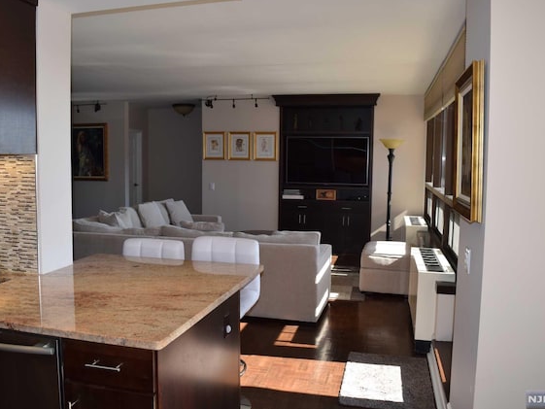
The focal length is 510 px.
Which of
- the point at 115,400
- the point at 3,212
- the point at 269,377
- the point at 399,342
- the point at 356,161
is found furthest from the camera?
the point at 356,161

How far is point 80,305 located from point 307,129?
6.63m

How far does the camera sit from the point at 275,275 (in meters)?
4.69

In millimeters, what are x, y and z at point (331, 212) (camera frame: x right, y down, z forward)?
(953, 125, 8291)

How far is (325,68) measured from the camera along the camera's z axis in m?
5.75

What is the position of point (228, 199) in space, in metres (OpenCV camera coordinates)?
(-0.75, -0.08, 8.77)

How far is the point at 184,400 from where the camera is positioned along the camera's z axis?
196 centimetres

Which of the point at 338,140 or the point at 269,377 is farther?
the point at 338,140

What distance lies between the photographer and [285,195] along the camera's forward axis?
8445mm

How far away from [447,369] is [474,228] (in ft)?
4.41

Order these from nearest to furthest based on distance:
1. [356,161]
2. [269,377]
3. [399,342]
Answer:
[269,377] → [399,342] → [356,161]

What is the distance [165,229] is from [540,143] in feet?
12.2

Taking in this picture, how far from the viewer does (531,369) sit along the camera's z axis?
2.07 m

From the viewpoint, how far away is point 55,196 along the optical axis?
2.72 meters

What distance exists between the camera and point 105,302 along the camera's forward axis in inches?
82.5

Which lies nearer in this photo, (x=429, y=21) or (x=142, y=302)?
(x=142, y=302)

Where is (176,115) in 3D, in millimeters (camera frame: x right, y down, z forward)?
(-1920, -1783, 10188)

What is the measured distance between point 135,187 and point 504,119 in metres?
8.90

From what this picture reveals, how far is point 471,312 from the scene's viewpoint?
2.33 m

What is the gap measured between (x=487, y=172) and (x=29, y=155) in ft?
7.09

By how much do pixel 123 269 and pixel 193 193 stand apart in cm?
752

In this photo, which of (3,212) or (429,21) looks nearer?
(3,212)

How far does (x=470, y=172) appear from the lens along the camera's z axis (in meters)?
2.31
